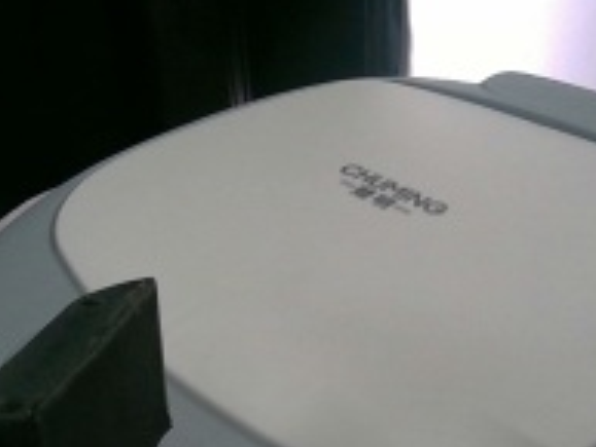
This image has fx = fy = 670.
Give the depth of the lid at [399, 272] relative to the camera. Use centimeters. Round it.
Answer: 16 centimeters
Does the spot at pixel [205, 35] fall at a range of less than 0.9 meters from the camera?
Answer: No
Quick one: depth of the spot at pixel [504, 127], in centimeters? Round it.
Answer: 22 centimeters
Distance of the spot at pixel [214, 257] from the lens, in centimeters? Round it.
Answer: 17 centimeters
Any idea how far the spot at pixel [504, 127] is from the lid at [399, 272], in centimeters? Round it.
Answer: 8 centimeters
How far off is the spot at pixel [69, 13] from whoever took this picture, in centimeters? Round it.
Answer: 141 centimeters
